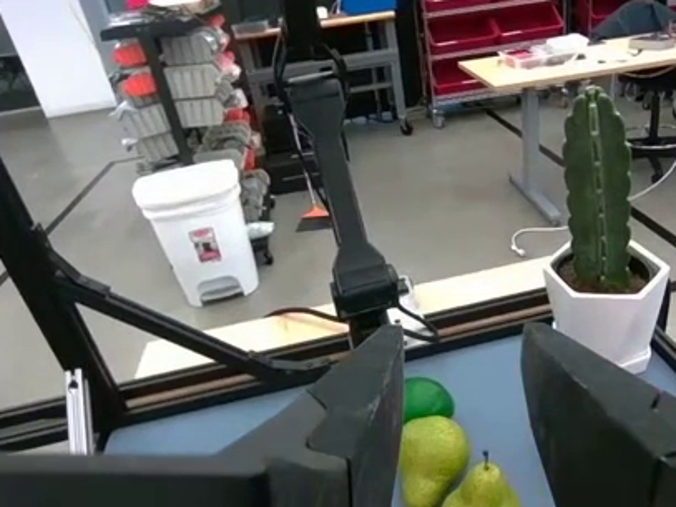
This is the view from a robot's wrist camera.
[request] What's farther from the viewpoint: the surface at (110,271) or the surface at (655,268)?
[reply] the surface at (110,271)
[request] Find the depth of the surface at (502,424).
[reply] 24.3 inches
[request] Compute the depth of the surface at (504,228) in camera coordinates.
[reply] 108.8 inches
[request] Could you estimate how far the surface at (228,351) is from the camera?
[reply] 28.6 inches
